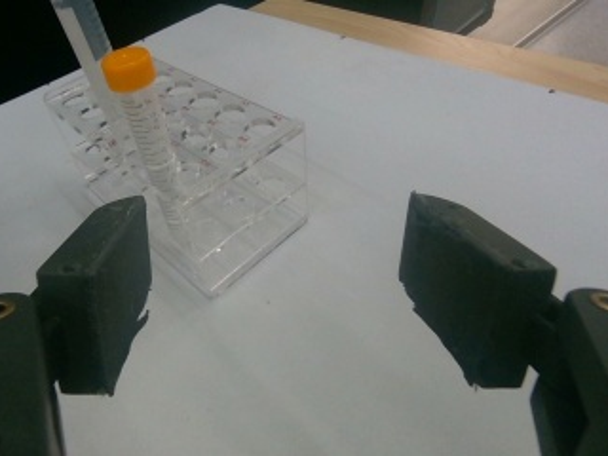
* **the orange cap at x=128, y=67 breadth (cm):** 2.0
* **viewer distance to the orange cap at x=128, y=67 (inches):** 6.5
